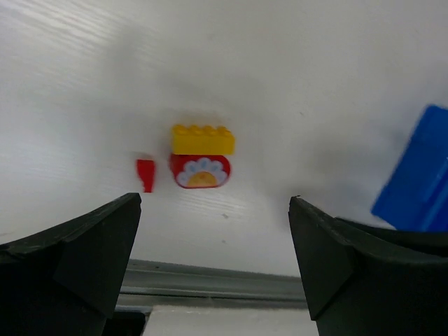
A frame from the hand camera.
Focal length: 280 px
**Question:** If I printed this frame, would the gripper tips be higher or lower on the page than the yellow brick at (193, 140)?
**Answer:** Lower.

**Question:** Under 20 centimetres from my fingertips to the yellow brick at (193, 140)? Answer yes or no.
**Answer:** Yes.

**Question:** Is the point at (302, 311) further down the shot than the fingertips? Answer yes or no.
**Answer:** Yes.

